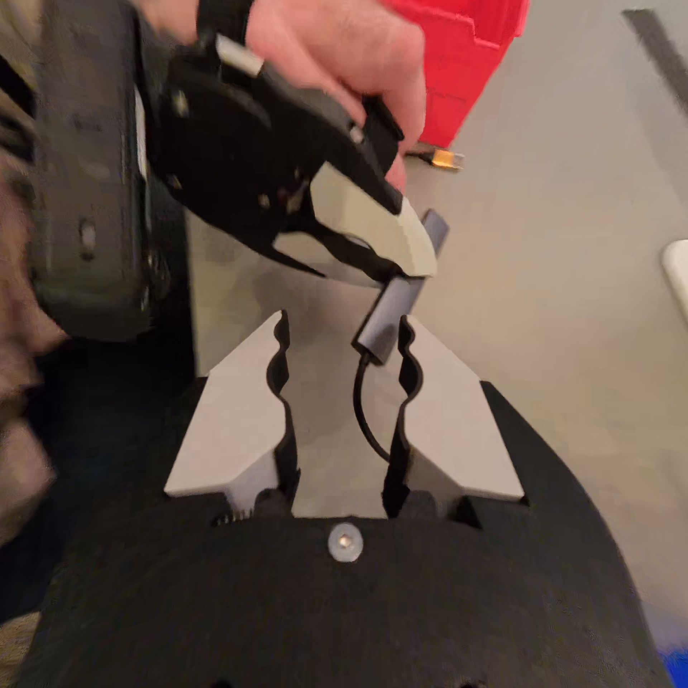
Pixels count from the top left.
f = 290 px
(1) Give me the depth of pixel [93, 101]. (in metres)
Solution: approximately 0.086 metres
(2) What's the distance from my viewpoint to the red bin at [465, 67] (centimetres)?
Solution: approximately 23.1 centimetres
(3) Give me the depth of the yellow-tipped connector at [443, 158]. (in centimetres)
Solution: approximately 29.5 centimetres
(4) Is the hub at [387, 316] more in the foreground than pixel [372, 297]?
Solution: yes
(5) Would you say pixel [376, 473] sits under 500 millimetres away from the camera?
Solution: yes
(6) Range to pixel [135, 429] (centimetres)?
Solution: approximately 26.1 centimetres
